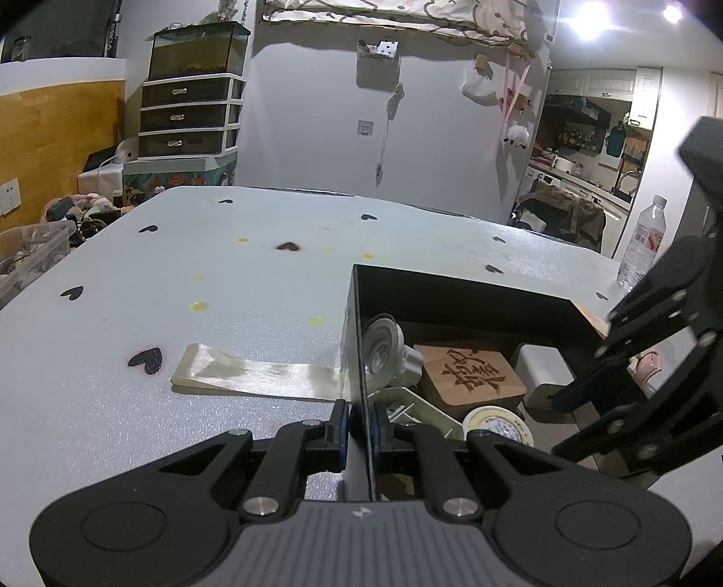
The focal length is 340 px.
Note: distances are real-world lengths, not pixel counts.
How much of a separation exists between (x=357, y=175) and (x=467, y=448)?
1.25 metres

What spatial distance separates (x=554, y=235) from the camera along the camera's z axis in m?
1.19

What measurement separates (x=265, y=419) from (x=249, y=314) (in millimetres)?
113

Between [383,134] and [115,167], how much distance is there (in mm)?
961

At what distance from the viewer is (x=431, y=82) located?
954 mm

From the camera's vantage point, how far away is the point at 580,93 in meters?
1.85

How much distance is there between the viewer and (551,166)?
2.33 meters

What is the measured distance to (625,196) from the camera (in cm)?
156.1

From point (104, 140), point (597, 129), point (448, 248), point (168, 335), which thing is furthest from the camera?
point (597, 129)

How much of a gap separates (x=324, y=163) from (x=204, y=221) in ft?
2.76

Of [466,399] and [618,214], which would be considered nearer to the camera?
[466,399]

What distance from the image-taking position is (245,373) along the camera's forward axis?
0.22 m

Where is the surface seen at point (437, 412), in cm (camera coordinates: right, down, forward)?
(4.5, 4.8, 19.1)

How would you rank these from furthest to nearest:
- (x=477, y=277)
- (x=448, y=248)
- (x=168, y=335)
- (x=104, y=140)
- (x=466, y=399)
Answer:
(x=104, y=140) → (x=448, y=248) → (x=477, y=277) → (x=168, y=335) → (x=466, y=399)

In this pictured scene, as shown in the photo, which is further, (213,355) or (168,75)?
(168,75)

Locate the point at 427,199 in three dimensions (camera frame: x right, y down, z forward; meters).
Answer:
(0.258, -0.508, 1.226)

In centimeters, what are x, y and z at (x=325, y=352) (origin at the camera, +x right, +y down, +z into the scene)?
(-2.7, 1.7, 25.8)

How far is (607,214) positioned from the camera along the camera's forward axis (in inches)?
68.24

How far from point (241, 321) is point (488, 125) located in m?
1.24

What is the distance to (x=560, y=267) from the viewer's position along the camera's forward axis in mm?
544

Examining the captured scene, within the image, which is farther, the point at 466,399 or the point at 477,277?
the point at 477,277

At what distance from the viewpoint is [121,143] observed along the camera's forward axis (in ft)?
2.89

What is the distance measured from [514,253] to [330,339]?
42.5 centimetres
